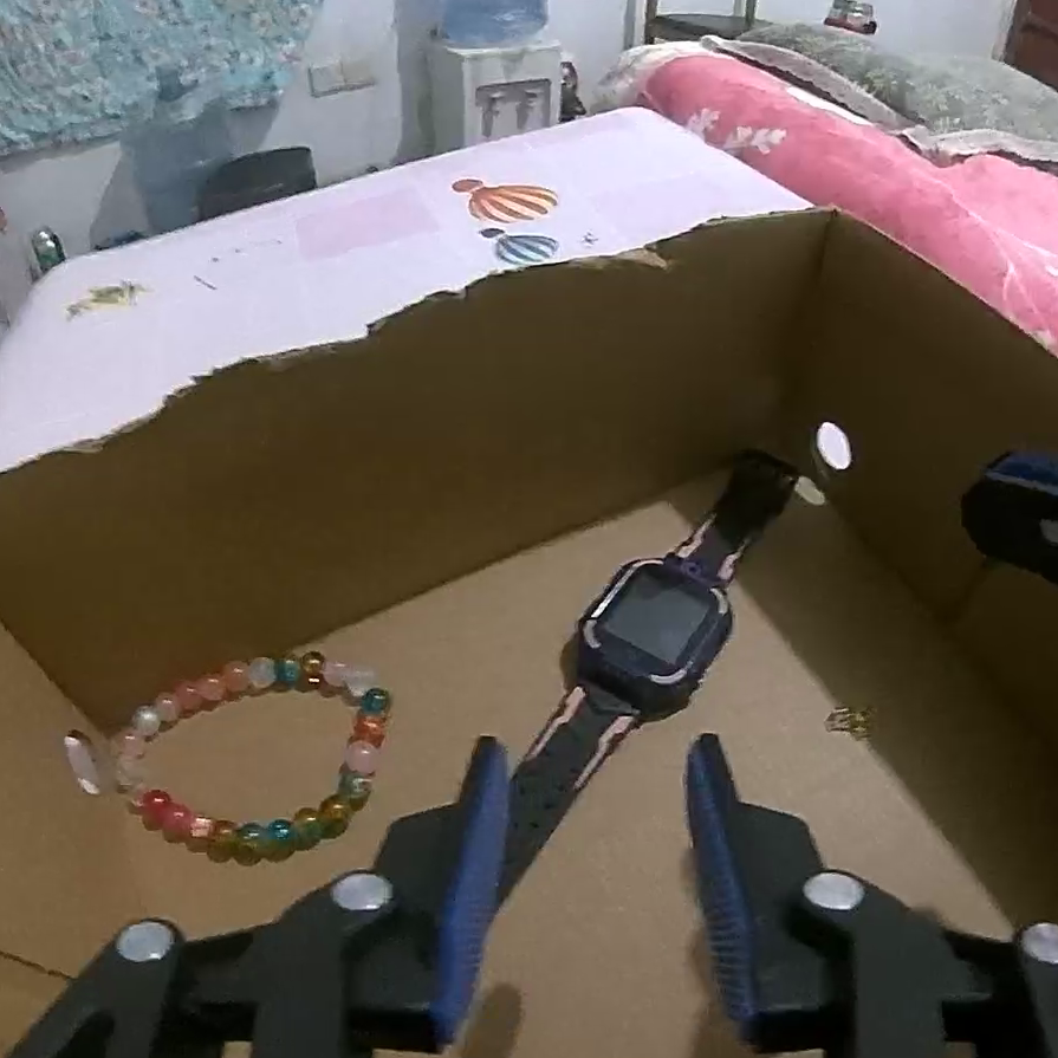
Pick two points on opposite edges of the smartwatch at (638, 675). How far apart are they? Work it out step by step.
Physical span ≈ 4.0 cm
Edge pixels: (578, 628), (680, 707)
Apparent span = √((680 - 578)² + (707 - 628)²) = 129 px
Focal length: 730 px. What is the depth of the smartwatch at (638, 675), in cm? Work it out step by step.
Distance = focal length × physical span / apparent span = 730 × 4.0 / 129 = 22.6 cm
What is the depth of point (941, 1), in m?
1.771
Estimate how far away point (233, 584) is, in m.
0.194
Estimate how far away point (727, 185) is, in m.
0.461
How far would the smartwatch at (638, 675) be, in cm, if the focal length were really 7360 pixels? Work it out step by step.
Distance = focal length × physical span / apparent span = 7360 × 4.0 / 129 = 228.2 cm
